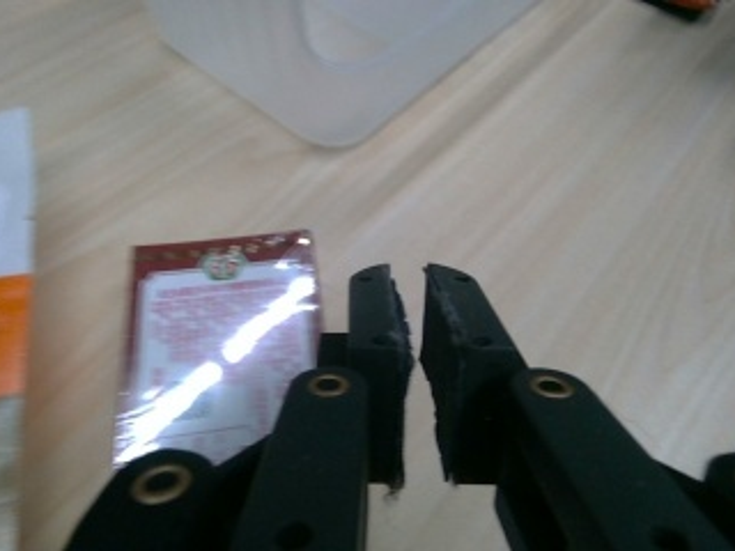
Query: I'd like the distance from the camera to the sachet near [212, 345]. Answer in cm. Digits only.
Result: 17.4
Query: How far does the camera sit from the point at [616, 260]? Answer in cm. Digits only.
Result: 20.4
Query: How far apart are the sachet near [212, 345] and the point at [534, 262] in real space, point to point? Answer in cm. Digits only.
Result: 12.7
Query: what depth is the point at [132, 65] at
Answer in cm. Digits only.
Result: 24.2
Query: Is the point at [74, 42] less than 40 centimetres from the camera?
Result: yes
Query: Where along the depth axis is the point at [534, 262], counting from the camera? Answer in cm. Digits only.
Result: 20.1
